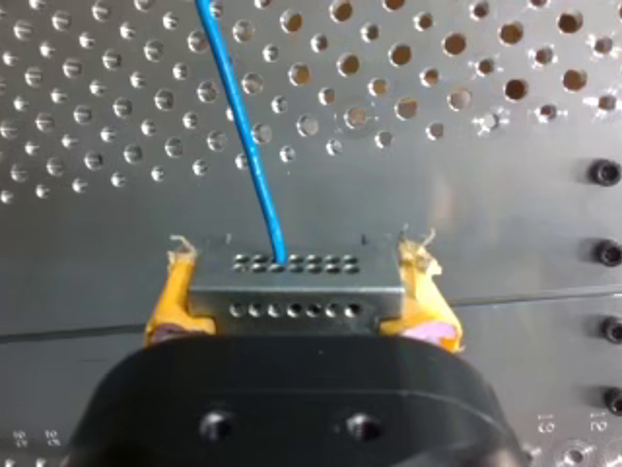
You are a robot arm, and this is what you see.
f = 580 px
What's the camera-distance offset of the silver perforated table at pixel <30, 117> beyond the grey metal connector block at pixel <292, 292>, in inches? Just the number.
5.8
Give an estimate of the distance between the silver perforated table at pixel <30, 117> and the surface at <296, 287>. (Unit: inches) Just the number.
8.0
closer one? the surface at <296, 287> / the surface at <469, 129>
surface at <296, 287>
